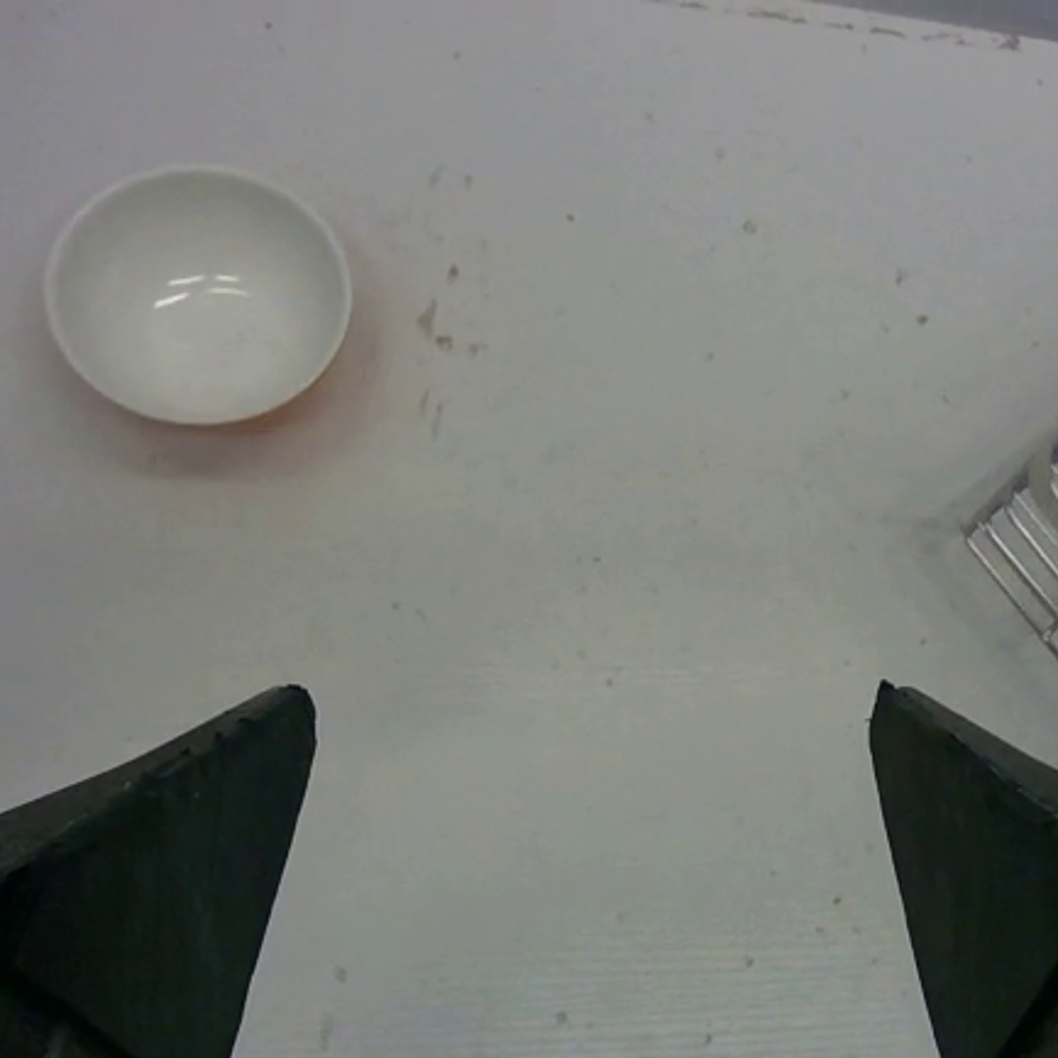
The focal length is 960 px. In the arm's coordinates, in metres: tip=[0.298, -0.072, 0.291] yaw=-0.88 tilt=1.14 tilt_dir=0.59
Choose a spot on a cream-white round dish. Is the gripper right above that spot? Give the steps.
Cream-white round dish: pixel (199, 299)
Spot straight below the gripper: (467, 832)
Offset right in the picture ≈ -0.133 m
Offset up in the picture ≈ 0.228 m
Picture right, in the arm's axes = (cos(yaw), sin(yaw)) = (cos(-0.88), sin(-0.88)) = (0.637, -0.771)
Picture up, in the arm's axes = (-sin(yaw), cos(yaw)) = (0.771, 0.637)
Move = offset right × picture right + offset up × picture up = -0.133 × (0.637, -0.771) + 0.228 × (0.771, 0.637) = (0.091, 0.248) m
New position = tip + move = (0.298, -0.072) + (0.091, 0.248) = (0.389, 0.176) m
Distance to move = √(0.091² + 0.248²) = 0.264 m
Lined up (within 0.02 m)? 0.264 ≥ 0.02, so no
